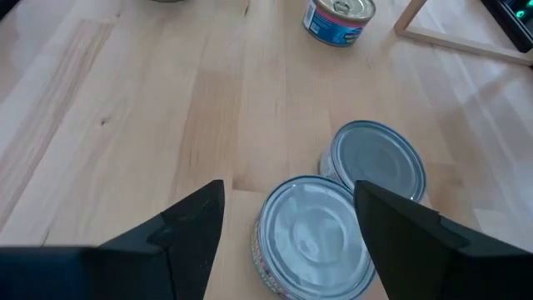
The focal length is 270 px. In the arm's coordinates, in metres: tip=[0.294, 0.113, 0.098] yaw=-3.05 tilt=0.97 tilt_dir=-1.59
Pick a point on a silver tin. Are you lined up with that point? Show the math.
Silver tin: at (369, 154)
Where the gripper would land if lowered straight down: (262, 243)
Offset right in the image ≈ 0.092 m
Offset up in the image ≈ 0.080 m
Image right, in the arm's axes = (cos(yaw), sin(yaw)) = (cos(-3.05), sin(-3.05)) = (-0.996, -0.091)
Image up, in the arm's axes = (-sin(yaw), cos(yaw)) = (0.091, -0.996)
Move = offset right × image right + offset up × image up = 0.092 × (-0.996, -0.091) + 0.080 × (0.091, -0.996) = (-0.084, -0.088) m
New position = tip + move = (0.294, 0.113) + (-0.084, -0.088) = (0.210, 0.025) m
Length of the move = √((-0.084)² + (-0.088)²) = 0.122 m
Lined up (within 0.02 m)? 0.122 ≥ 0.02, so no
